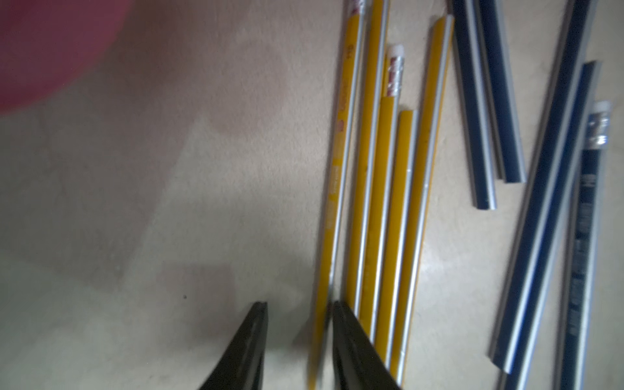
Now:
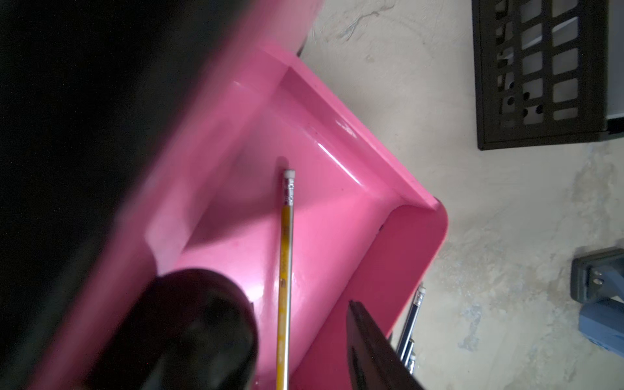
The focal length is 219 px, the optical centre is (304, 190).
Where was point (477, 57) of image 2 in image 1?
out of view
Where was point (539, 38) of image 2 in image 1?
out of view
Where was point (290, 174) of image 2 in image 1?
out of view
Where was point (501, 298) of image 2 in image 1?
out of view
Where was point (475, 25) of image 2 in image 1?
out of view
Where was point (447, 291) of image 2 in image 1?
out of view
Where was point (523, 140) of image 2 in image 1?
out of view
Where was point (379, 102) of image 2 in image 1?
out of view
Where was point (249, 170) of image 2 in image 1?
out of view
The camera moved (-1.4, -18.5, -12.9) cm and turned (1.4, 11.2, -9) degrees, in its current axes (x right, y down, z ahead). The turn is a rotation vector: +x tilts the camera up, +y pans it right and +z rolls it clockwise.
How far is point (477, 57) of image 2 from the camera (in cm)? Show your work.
In image 1: out of view, so can't triangulate
Estimated depth: about 22.5 cm
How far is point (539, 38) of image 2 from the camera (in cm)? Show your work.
In image 1: out of view, so can't triangulate
Estimated depth: about 18.0 cm
